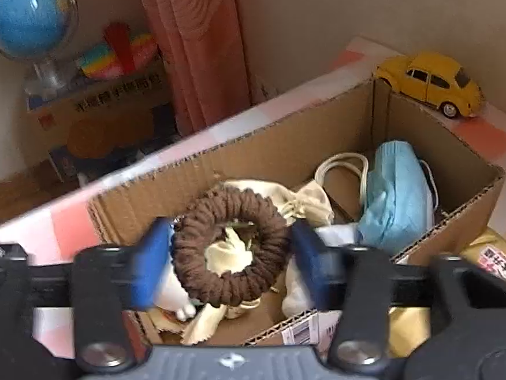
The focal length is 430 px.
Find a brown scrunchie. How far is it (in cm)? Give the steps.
Position in the image: (224, 202)
Endpoints: (230, 187), (230, 306)
Size in the image = 306 - 187 = 119 px
Actual size ≈ 4.0 cm
Depth = focal length * actual size / size in the image = 430 * 4.0 / 119 = 14.5 cm
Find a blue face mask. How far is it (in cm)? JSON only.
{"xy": [398, 218], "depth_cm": 24.7}
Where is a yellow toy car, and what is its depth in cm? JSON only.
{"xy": [433, 80], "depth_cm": 37.0}
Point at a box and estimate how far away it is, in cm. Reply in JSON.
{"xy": [366, 116], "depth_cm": 32.9}
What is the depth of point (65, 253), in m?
0.32
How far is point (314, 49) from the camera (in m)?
0.65
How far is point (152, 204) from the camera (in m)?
0.28
